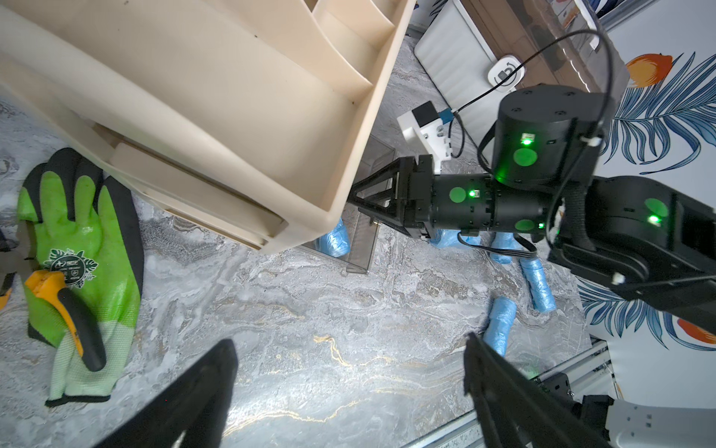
Looking down the gripper's axis, the fingertips are behind the green work glove at (78, 217) by 17.0 centimetres.
With respect to the gripper tips, the lateral displacement of the green work glove at (78, 217) is 28.9 centimetres left.
